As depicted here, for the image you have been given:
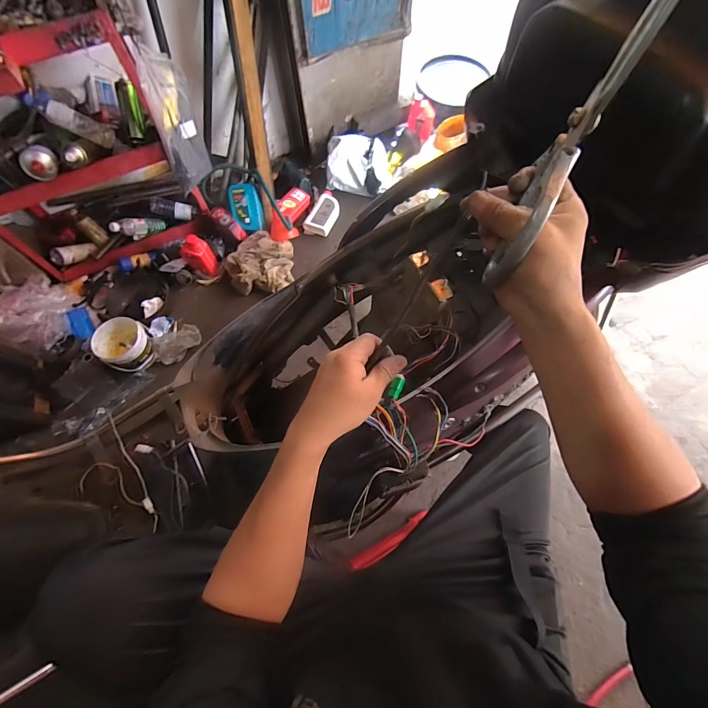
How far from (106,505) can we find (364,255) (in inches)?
33.13

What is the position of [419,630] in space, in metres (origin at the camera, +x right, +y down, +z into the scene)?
(0.064, 0.271, 0.326)

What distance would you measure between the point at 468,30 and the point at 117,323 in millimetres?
2003

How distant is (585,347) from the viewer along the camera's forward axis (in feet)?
0.873

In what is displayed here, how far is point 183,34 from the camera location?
1154 millimetres

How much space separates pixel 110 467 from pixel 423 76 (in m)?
2.193

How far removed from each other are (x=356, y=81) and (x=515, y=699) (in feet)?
6.417

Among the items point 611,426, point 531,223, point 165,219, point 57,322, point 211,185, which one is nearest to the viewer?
point 531,223

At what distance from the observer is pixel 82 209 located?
4.508ft

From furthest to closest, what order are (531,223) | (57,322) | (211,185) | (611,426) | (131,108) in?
(211,185)
(57,322)
(131,108)
(611,426)
(531,223)

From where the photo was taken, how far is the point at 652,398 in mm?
1224

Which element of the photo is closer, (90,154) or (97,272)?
(90,154)

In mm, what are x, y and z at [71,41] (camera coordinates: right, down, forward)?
(-705, -778, 829)

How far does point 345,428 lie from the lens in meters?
0.325

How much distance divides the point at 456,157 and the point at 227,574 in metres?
0.652

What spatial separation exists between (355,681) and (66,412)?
136.8 cm

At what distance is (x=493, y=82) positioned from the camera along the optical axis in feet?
1.562

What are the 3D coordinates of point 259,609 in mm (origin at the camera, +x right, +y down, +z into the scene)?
(-90, 245, 318)

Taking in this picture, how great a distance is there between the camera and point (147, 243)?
1372 millimetres

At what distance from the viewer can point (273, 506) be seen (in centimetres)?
32.0

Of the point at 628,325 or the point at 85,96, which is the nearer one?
the point at 85,96

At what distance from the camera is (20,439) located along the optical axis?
3.799ft

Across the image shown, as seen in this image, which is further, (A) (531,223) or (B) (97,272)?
(B) (97,272)
